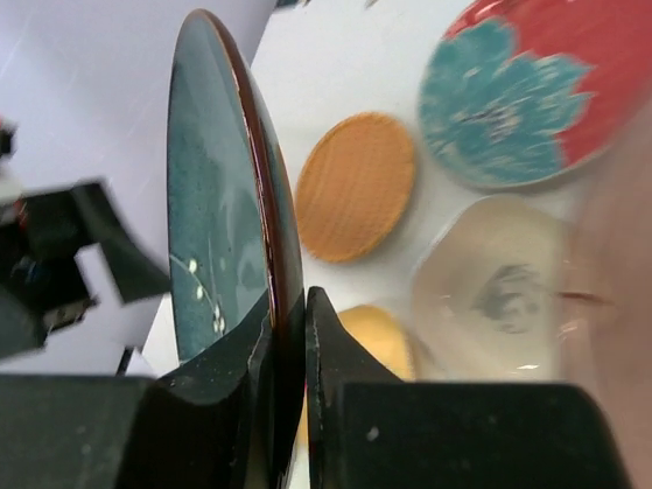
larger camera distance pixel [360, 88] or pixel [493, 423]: pixel [360, 88]
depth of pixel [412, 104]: 51.1 centimeters
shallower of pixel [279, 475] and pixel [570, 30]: pixel [279, 475]
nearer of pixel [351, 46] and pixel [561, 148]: pixel [561, 148]
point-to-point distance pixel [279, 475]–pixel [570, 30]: 43.0 centimeters
